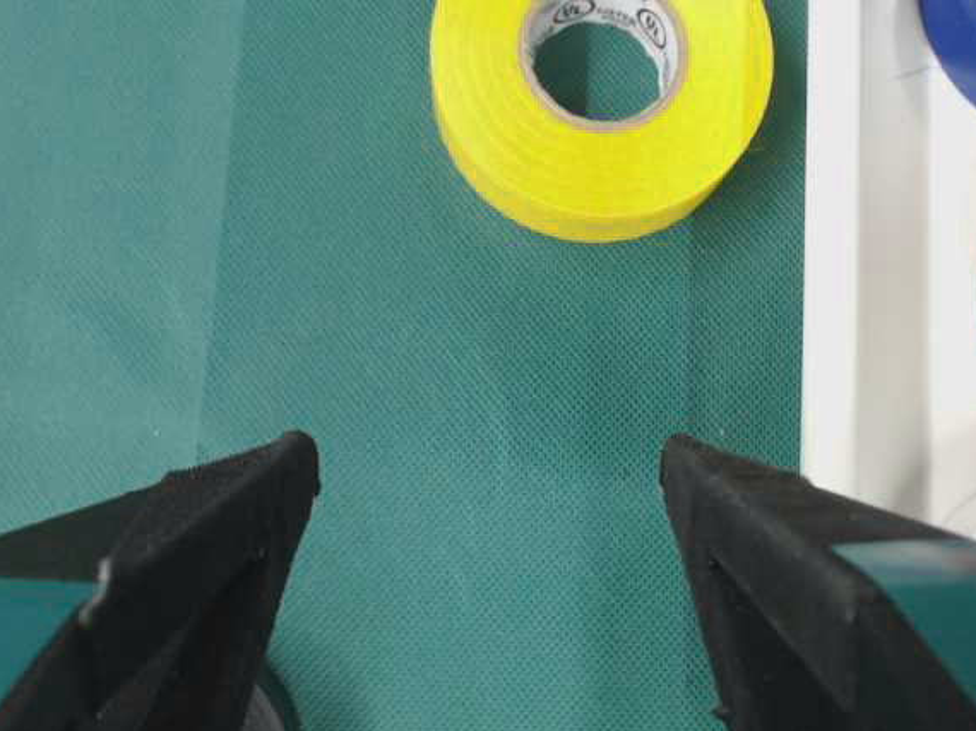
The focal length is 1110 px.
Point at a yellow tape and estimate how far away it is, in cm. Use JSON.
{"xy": [586, 180], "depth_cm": 23.5}
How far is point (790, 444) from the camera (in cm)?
25.0
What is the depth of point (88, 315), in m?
0.24
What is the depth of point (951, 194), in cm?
25.5
